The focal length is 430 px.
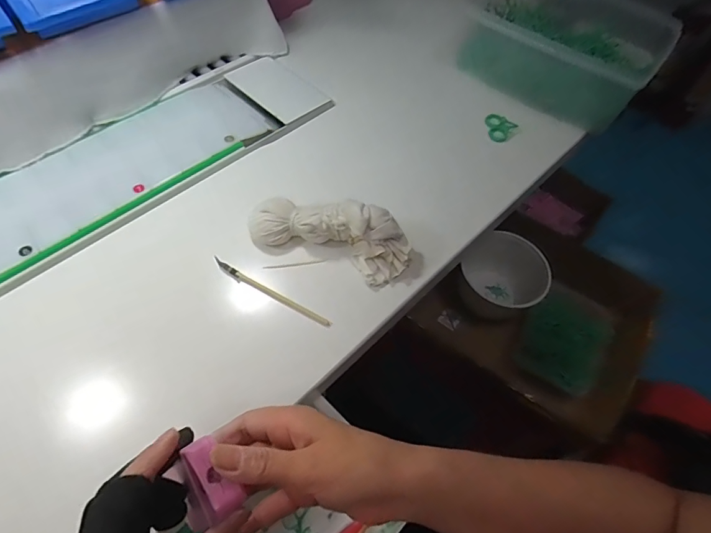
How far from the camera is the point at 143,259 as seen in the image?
0.693 metres

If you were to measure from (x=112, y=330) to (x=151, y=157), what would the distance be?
0.340 metres

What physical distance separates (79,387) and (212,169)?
0.416 metres

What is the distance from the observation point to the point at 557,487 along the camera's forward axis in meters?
0.279

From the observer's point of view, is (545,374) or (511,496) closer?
(511,496)

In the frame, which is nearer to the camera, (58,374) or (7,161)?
(7,161)

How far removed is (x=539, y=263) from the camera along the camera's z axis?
688 mm

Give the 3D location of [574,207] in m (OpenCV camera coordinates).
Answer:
(0.710, -0.192, 1.395)

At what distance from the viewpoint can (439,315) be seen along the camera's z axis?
2.311 ft

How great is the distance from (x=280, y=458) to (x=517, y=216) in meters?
0.590

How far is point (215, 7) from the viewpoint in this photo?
55.3 centimetres

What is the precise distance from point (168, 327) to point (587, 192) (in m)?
1.217

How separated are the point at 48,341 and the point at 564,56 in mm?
780

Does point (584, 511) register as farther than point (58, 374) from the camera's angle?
No

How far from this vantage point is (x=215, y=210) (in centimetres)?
68.4

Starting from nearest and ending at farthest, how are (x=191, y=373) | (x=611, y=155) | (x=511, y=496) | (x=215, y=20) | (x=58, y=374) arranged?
(x=511, y=496)
(x=215, y=20)
(x=58, y=374)
(x=191, y=373)
(x=611, y=155)

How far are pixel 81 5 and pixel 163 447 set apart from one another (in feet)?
1.356

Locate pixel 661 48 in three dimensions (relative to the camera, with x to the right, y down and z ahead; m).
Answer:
(0.418, -0.297, 0.588)

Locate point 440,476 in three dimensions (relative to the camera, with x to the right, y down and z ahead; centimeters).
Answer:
(5.2, 12.9, 26.4)

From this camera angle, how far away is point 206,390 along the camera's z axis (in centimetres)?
74.2

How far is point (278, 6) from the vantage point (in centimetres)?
65.8

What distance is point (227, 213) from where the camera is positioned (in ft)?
2.256

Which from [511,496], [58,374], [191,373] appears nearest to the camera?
[511,496]
